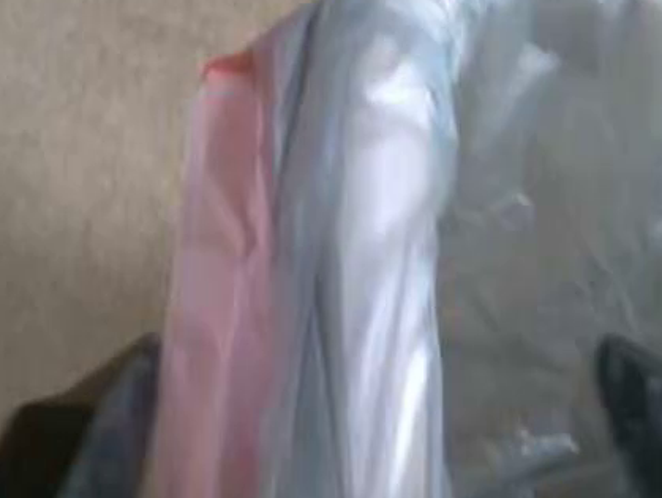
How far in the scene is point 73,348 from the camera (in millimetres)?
360

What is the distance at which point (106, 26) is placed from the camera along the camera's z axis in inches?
16.86

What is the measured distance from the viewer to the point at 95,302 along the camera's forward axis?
1.223ft

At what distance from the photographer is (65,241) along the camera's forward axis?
378 mm

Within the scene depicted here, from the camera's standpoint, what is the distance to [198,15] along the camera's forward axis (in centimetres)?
45.6
